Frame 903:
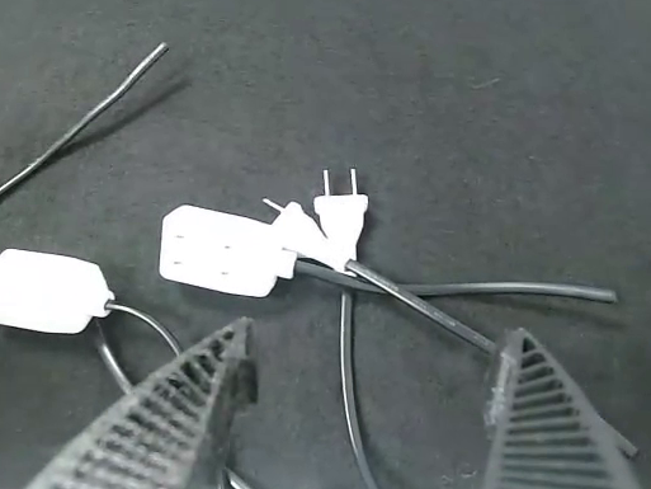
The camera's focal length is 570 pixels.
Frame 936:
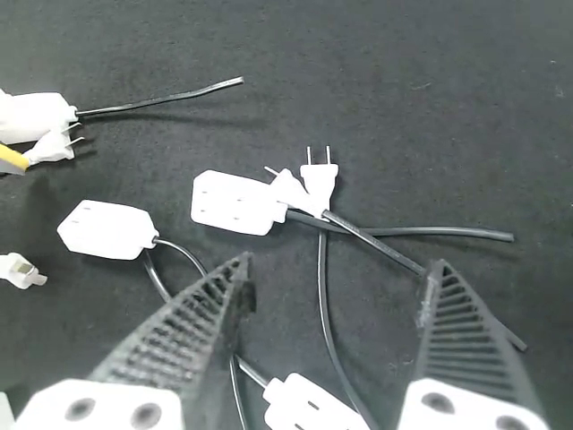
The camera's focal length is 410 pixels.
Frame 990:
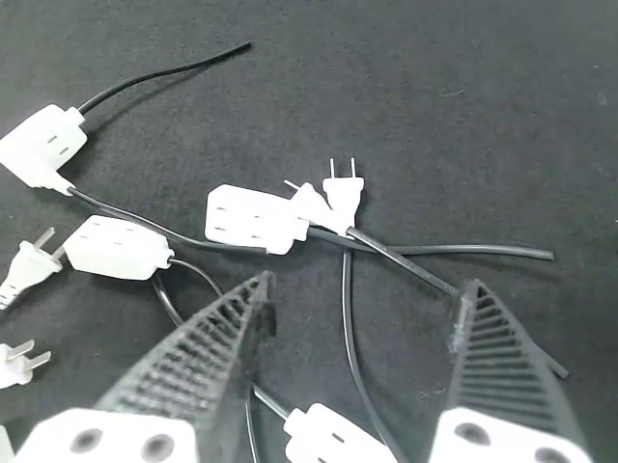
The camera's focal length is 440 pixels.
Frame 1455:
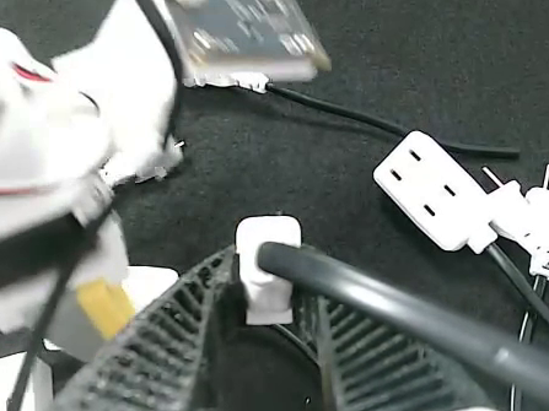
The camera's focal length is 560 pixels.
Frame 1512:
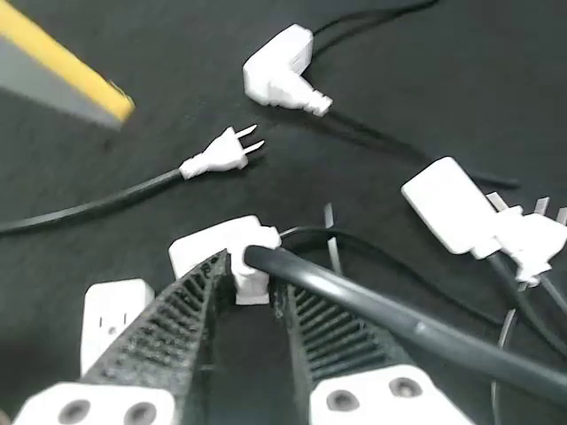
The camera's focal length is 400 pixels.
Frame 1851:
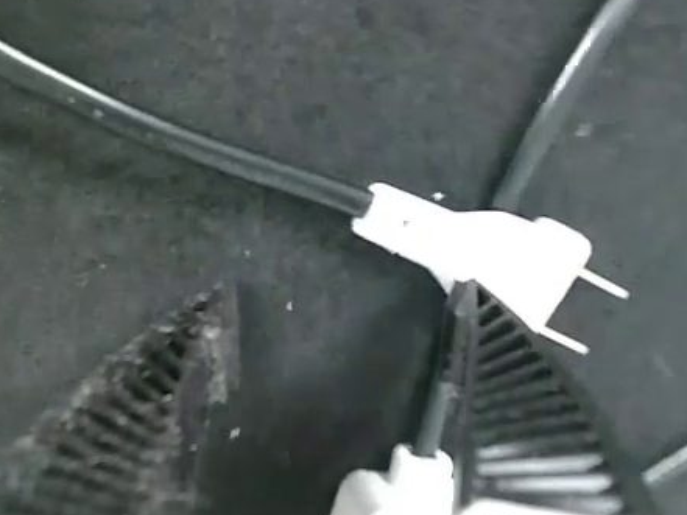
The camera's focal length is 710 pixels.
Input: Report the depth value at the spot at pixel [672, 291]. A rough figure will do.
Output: 157mm
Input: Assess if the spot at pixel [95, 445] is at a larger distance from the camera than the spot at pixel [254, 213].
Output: no
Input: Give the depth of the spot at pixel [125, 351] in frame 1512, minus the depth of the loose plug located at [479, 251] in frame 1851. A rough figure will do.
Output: -36mm
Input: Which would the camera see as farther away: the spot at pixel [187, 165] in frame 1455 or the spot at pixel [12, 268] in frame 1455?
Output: the spot at pixel [187, 165] in frame 1455
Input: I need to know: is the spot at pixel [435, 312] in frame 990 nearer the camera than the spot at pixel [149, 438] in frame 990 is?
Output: no
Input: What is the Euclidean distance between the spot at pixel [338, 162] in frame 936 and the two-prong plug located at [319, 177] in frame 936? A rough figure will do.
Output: 20mm
